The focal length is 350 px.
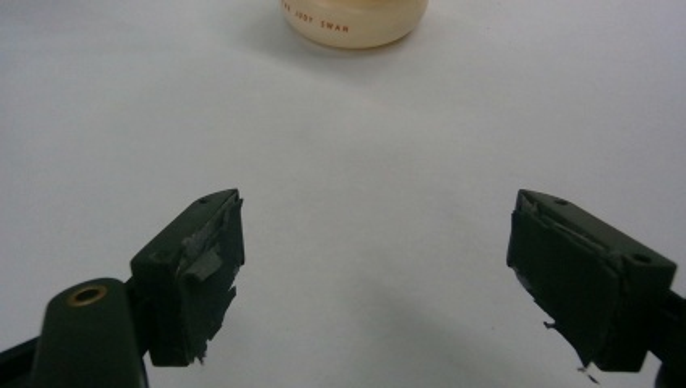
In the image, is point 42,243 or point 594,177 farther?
point 594,177

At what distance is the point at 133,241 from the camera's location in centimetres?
15.4

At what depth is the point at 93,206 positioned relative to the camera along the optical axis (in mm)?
165

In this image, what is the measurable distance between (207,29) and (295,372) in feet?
0.757

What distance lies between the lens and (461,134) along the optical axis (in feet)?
0.630

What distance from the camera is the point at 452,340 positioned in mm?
133

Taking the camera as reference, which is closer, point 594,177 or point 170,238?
point 170,238

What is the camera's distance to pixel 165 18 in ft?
0.839

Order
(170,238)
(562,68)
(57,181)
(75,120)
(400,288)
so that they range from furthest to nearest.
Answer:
(562,68) > (75,120) > (57,181) > (400,288) > (170,238)

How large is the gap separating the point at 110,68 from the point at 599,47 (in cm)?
32.6

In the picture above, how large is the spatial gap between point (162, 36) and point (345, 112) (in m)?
0.147

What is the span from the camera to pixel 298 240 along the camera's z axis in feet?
0.511

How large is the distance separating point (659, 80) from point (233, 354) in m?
0.289

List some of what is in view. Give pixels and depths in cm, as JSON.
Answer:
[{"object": "cup", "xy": [355, 20], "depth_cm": 21.0}]

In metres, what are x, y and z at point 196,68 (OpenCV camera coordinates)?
(-0.093, -0.080, 0.223)

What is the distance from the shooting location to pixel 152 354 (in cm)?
7.0

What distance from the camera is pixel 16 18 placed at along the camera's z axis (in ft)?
0.833

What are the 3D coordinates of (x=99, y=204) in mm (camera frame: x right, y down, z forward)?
(-115, 5, 165)
